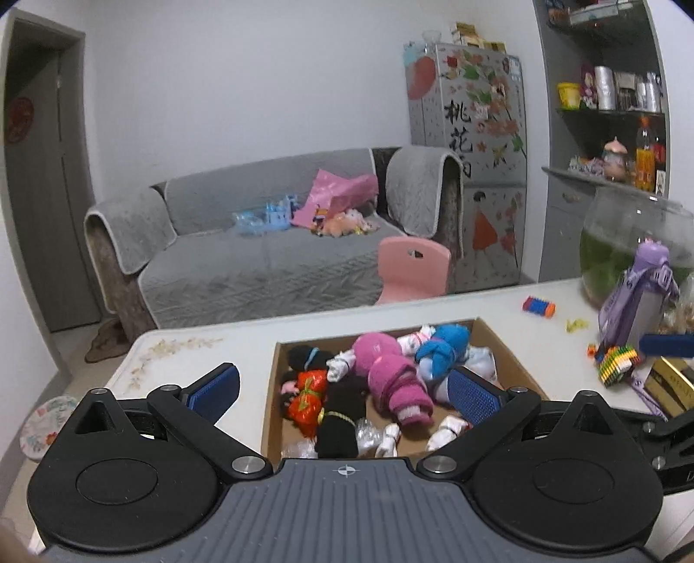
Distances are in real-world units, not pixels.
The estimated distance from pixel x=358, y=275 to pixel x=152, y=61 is one hundred seventy-one centimetres.
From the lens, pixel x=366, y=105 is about one hundred fifty-eight centimetres away.
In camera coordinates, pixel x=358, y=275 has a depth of one hundred twenty-four centimetres.
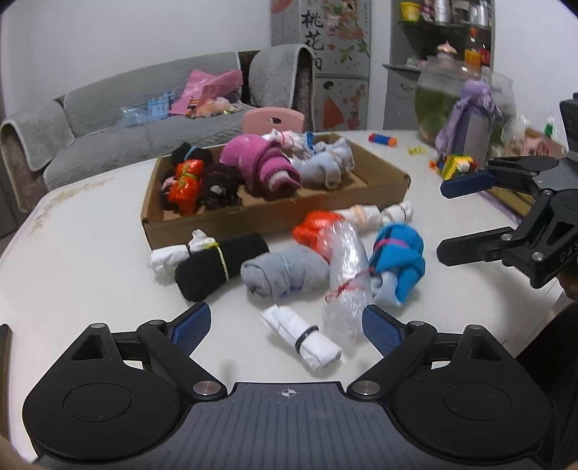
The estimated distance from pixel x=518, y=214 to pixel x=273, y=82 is one hundred thirteen centimetres.
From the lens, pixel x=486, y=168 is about nineteen centimetres away.
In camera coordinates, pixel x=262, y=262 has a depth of twenty-one centimetres.
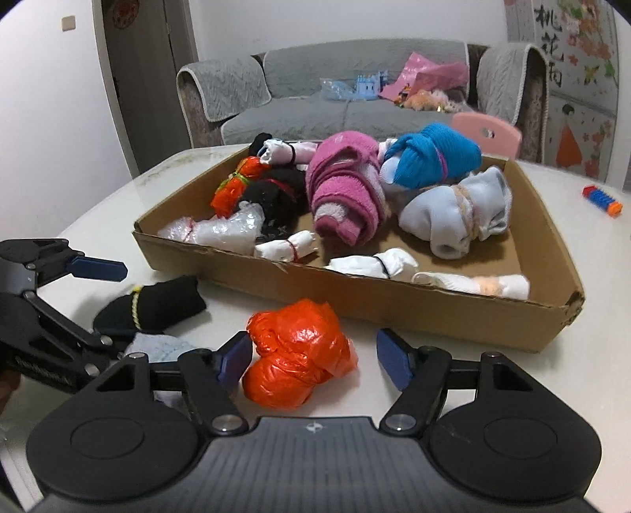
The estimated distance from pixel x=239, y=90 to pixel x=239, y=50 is fifty-six centimetres.
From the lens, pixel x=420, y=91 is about one hundred centimetres away.
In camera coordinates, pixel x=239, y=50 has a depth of one hundred forty-seven centimetres.
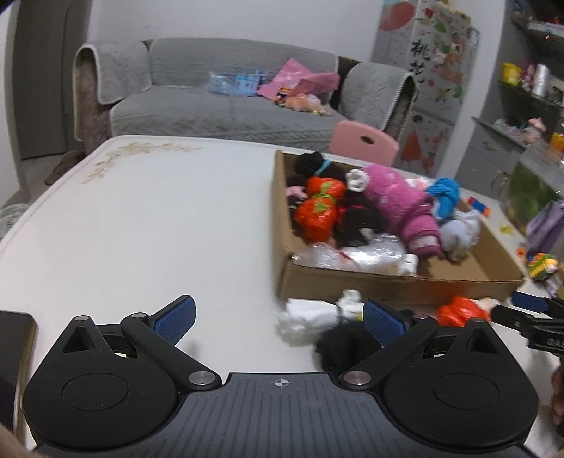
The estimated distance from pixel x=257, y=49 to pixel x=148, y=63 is sixty-five centimetres.
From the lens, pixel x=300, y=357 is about eighteen centimetres away.
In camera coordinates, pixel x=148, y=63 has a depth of one hundred fourteen centimetres.
